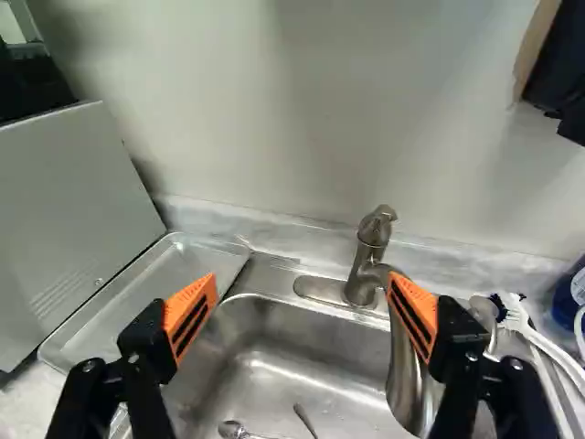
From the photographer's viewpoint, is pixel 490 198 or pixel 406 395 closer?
pixel 406 395

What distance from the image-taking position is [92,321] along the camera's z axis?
0.39 metres

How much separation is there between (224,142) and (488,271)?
0.56 m

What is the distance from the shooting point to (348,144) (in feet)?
1.20

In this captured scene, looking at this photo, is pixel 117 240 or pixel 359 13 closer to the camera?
pixel 359 13

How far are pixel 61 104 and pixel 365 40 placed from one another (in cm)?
47.0

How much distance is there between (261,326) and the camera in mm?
481

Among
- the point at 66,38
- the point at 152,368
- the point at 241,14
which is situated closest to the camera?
the point at 152,368

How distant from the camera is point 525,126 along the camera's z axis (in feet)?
0.94

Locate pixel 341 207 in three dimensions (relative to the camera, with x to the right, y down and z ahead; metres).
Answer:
(0.083, -0.043, 0.443)

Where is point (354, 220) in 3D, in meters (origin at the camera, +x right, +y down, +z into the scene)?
(0.112, -0.015, 0.454)

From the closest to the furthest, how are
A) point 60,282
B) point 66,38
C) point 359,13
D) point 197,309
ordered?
point 197,309, point 359,13, point 60,282, point 66,38

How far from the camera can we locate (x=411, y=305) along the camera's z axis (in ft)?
0.46

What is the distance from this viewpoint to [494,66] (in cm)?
25.9

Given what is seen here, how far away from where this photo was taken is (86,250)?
0.38m

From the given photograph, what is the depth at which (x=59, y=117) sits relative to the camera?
0.31 metres

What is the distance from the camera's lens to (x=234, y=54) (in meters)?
0.33

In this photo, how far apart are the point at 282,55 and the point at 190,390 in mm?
575

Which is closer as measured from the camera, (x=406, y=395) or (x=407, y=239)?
(x=406, y=395)

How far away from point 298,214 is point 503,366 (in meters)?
0.41

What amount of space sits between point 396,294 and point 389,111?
0.28 m

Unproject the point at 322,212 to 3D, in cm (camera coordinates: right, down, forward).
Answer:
(4.6, -3.3, 46.3)

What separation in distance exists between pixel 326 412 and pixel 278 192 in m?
0.47
